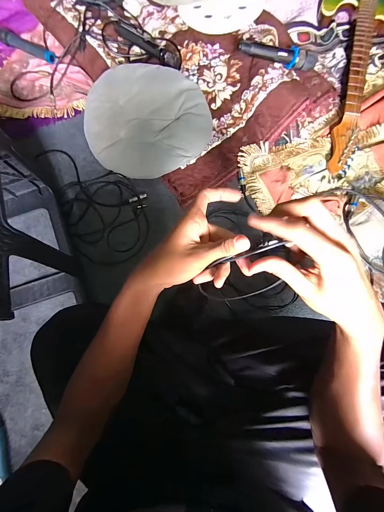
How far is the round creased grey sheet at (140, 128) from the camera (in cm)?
67.6
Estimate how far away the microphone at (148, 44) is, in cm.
75.0
